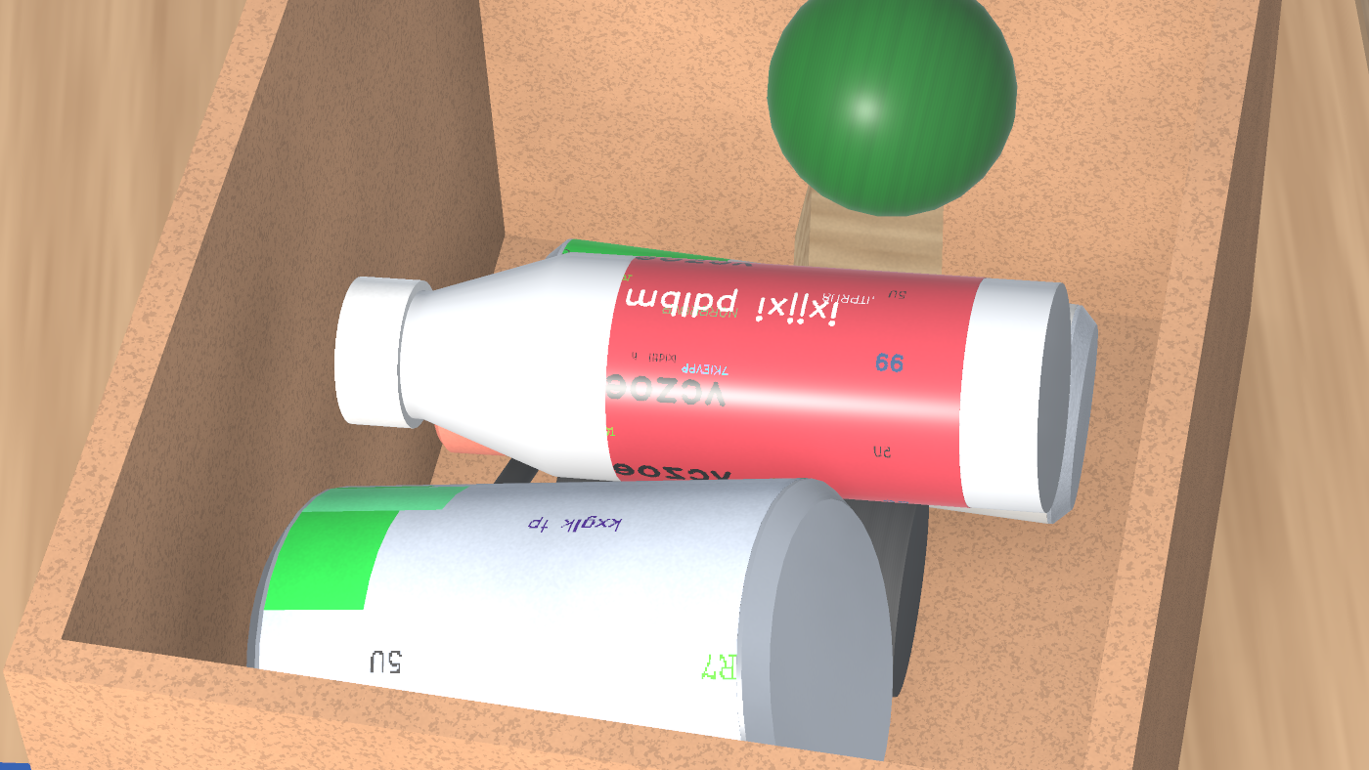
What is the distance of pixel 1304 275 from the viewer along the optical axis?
3.583 ft

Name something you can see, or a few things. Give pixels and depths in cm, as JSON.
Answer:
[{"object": "ball", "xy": [892, 101], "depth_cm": 94.7}]

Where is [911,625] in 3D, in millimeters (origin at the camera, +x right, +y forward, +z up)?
(53, 1001, -56)

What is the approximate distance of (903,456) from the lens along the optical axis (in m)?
0.826

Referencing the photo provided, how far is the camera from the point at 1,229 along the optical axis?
1.119 metres

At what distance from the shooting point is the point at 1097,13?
999mm

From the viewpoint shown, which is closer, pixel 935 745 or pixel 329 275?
pixel 329 275

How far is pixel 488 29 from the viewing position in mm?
1046

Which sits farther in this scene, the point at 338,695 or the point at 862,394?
the point at 862,394

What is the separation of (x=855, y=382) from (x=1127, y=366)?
0.260 meters

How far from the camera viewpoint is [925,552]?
101.0 cm

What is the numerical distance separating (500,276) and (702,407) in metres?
0.054

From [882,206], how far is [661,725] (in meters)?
0.203

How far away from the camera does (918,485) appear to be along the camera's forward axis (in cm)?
83.1

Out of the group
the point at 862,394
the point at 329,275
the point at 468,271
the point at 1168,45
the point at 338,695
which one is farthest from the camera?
the point at 468,271

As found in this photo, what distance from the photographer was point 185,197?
0.831 m

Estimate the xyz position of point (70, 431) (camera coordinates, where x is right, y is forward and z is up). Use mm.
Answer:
(-154, 1076, -12)

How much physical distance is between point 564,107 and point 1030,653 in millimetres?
179
